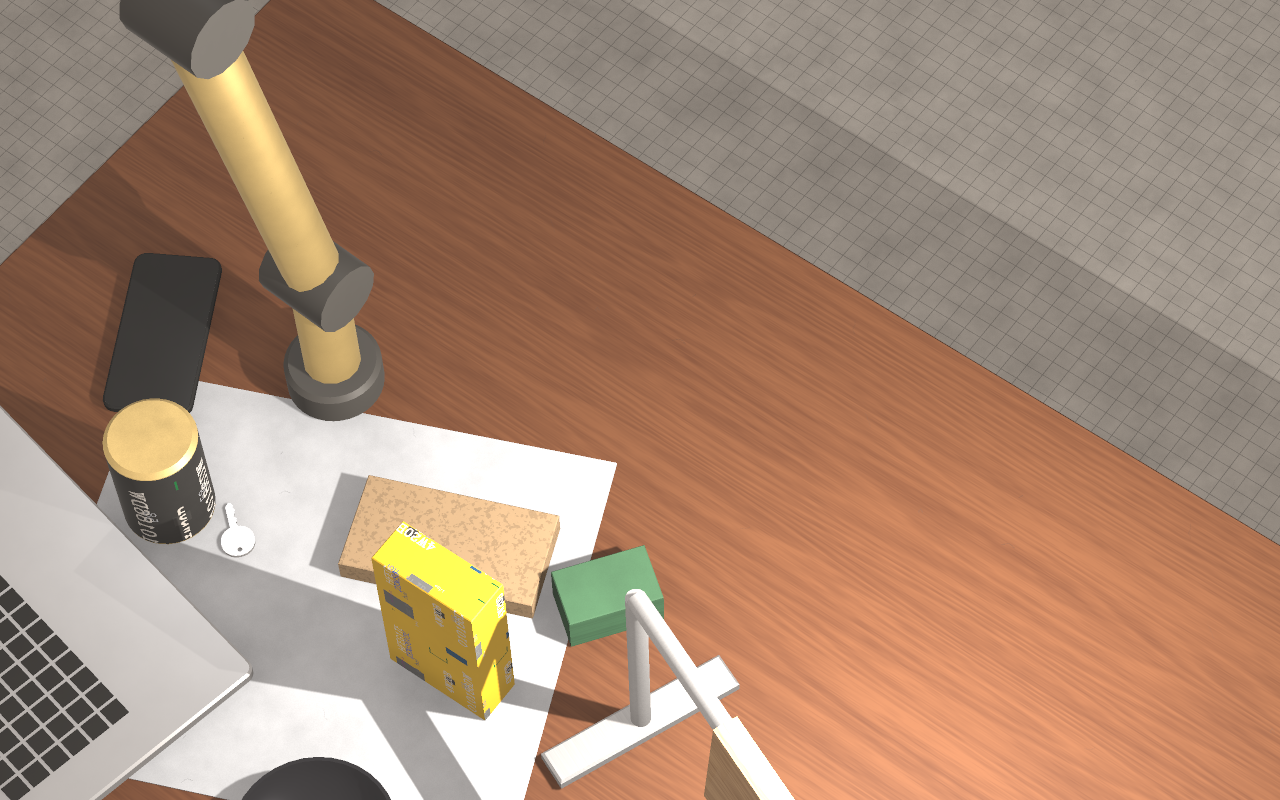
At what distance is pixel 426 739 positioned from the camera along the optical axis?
2407 millimetres

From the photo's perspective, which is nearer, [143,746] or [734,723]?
[734,723]

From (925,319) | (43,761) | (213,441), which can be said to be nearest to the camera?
(43,761)

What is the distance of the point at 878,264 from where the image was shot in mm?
3500

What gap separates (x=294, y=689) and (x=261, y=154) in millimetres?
451

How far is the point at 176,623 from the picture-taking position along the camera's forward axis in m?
2.45

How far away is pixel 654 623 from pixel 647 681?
0.13 m

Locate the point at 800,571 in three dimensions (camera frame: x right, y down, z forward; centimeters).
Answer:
(12.7, 13.6, 247.9)

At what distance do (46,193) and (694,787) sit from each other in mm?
1485

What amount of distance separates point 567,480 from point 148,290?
39.6 cm

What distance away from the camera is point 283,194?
2.28 meters

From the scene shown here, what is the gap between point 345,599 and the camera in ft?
8.11

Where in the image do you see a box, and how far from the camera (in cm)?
(444, 620), 230.5 cm

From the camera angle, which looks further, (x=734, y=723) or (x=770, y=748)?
(x=770, y=748)

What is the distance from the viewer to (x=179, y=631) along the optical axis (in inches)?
96.30

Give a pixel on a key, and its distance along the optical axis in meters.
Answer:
[236, 537], 2.499 meters

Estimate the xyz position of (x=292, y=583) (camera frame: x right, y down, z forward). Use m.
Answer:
(-0.275, 0.145, 2.480)

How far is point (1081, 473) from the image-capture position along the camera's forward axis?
2520mm

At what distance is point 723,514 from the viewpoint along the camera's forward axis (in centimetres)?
250.7
